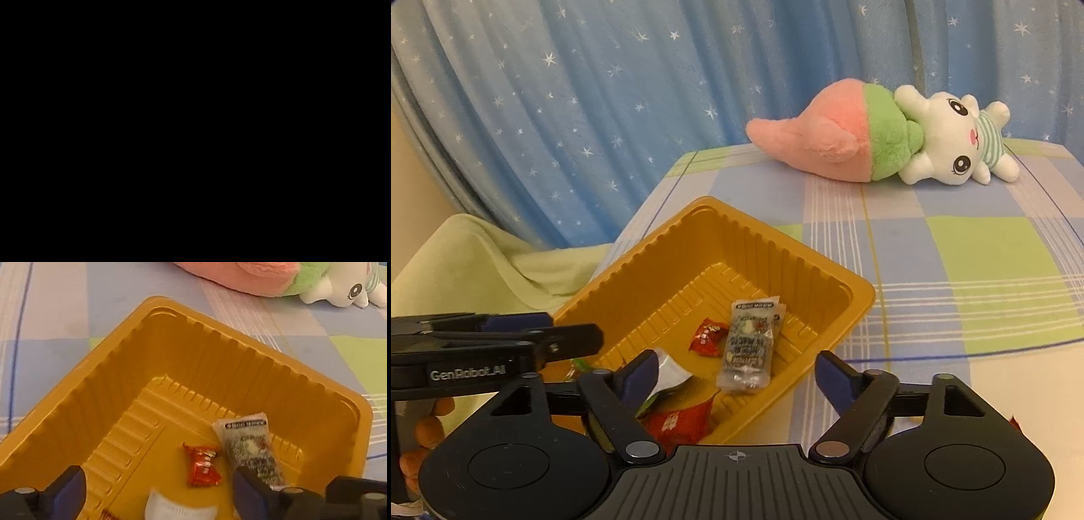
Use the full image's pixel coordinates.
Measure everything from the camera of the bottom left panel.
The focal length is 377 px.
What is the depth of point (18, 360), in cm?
34.2
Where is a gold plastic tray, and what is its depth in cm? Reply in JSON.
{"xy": [79, 386], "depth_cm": 25.1}
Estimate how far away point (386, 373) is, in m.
0.412
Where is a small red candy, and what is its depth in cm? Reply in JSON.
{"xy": [202, 466], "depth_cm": 27.3}
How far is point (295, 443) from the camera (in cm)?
31.5
